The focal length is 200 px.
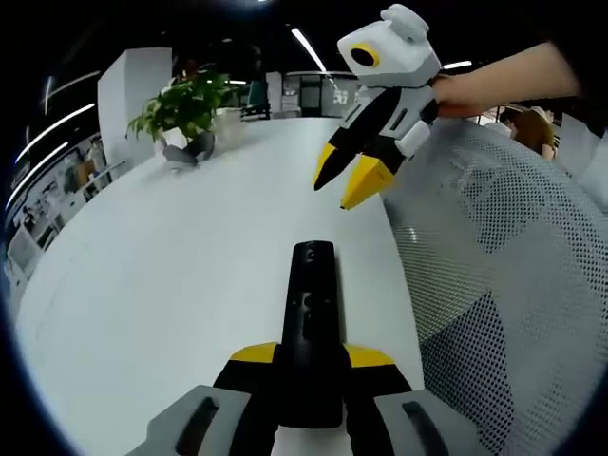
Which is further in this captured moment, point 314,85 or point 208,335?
point 314,85

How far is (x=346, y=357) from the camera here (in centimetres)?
9.5

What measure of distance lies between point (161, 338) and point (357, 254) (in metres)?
0.202

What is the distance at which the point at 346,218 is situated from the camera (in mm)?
244

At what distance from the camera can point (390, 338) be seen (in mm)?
129

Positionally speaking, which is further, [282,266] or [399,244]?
[399,244]

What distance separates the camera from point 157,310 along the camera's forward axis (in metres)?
0.140

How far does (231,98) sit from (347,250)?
25.72 inches

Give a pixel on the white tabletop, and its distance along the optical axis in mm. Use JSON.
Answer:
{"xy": [171, 247], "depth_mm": 206}

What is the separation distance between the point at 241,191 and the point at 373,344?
11.55 inches

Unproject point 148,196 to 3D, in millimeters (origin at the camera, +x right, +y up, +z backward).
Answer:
(-389, 117, -340)

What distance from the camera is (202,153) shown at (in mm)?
484

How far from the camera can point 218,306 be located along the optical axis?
0.496 feet

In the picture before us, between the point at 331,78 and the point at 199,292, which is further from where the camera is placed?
the point at 331,78

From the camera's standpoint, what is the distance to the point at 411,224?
21.5cm

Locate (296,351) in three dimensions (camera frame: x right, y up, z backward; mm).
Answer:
(-10, -62, -105)

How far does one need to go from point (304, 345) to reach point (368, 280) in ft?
0.287

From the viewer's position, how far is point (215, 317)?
0.143 meters
